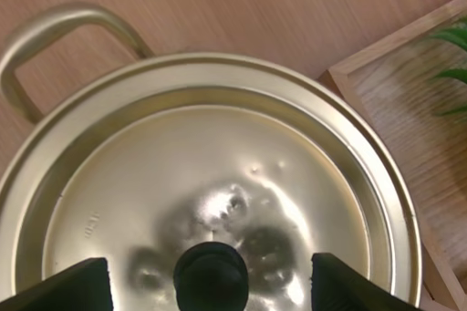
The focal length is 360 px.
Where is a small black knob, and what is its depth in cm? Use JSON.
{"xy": [212, 284], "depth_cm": 11.3}
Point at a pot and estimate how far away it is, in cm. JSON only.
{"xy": [183, 150], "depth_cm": 14.1}
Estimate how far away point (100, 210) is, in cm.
13.9
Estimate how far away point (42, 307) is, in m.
0.082
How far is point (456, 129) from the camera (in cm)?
22.2
